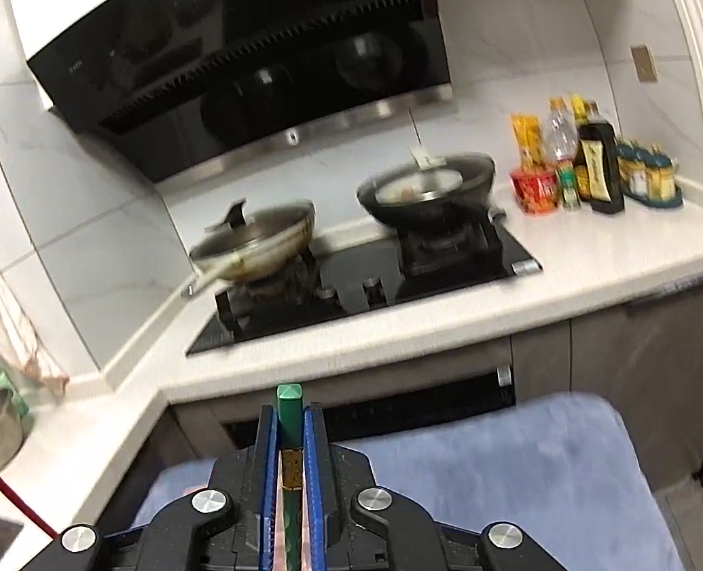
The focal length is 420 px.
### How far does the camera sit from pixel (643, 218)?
About 0.81 m

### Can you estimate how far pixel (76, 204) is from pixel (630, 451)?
About 1.14 m

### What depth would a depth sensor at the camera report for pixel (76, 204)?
About 0.82 m

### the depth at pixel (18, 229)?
About 0.66 m

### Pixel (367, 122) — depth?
About 1.12 m

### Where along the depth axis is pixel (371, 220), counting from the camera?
About 1.22 m

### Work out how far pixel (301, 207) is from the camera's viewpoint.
About 0.99 m

